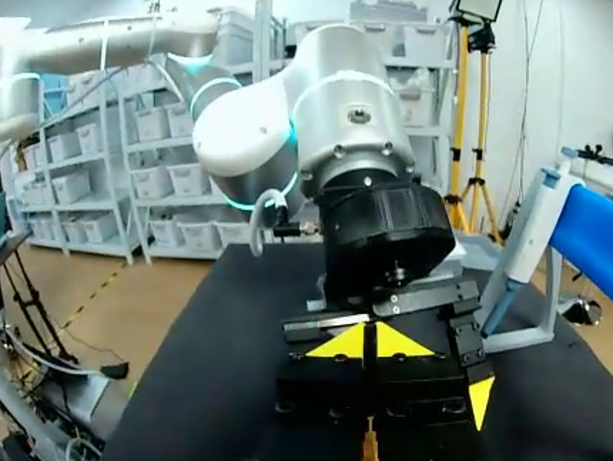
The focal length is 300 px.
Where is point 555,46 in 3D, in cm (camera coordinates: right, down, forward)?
(206.0, -163.0, 156.1)

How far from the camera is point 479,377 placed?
0.506ft

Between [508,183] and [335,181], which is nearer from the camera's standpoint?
[335,181]

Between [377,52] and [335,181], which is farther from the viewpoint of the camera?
[377,52]

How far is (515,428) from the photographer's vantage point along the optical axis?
0.23m

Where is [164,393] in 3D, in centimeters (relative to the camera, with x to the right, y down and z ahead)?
(-21.6, 22.8, 35.2)

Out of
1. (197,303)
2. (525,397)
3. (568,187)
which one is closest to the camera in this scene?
(568,187)

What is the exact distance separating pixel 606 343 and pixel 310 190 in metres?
1.86

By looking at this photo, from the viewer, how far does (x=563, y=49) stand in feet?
5.07

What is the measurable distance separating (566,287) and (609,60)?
2400 millimetres

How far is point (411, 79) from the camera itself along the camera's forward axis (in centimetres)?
139.3

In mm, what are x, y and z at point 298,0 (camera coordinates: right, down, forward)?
(-166, -1752, 1843)

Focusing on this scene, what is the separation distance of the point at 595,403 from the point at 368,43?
1.725ft

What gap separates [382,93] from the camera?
8.95 inches

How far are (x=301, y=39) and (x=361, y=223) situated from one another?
5.833 ft

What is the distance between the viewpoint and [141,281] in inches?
82.83

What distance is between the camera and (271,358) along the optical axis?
41.5 centimetres

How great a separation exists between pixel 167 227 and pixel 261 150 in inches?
87.56

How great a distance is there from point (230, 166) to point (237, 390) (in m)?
0.29

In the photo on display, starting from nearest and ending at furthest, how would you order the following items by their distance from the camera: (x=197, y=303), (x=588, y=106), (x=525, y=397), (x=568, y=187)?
1. (x=568, y=187)
2. (x=525, y=397)
3. (x=197, y=303)
4. (x=588, y=106)

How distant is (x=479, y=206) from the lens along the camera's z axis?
2.18 metres

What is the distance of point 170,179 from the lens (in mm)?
2162

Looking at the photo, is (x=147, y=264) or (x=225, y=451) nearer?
(x=225, y=451)
